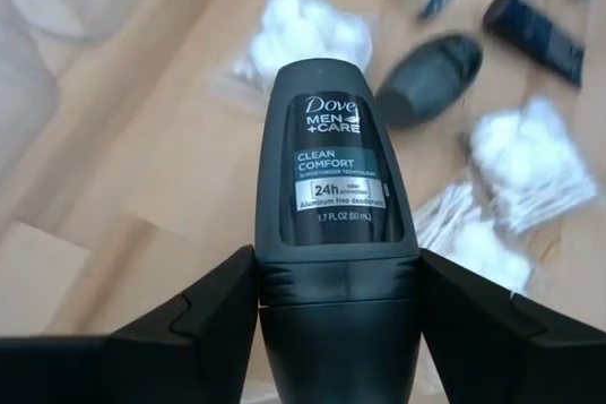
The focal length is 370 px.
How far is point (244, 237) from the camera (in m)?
0.213
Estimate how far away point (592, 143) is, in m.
0.295
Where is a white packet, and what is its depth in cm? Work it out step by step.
Pixel: (528, 164)
Endpoints: (503, 111), (554, 217)
Span in the image = sqrt((554 - 503)**2 + (217 - 111)**2) = 118 px
Actual span ~ 8.1 cm
Depth = focal length * actual span / span in the image = 370 * 8.1 / 118 = 25.4 cm
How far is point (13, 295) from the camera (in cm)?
18.0
